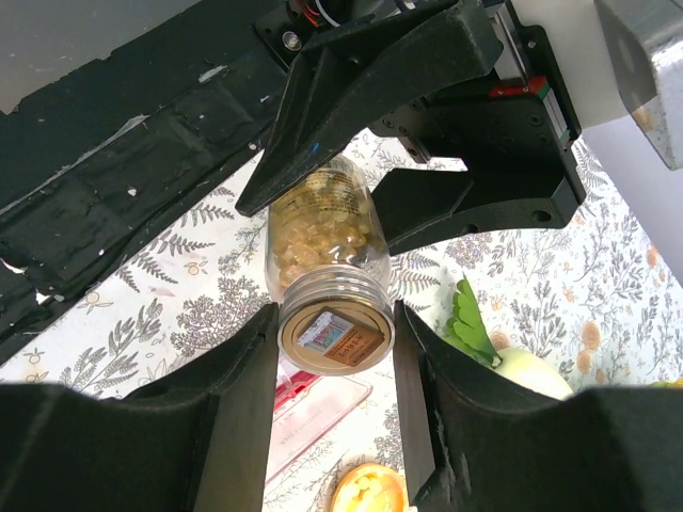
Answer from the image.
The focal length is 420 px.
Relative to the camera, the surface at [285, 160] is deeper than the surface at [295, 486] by 9.2 centimeters.
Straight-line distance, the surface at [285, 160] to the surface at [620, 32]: 11.7 centimeters.
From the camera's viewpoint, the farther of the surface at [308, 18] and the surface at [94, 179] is the surface at [308, 18].
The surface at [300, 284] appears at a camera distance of 14.0 centimeters.
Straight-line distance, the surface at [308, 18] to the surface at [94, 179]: 26.2 centimeters.
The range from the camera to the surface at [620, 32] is 10.6 centimeters.
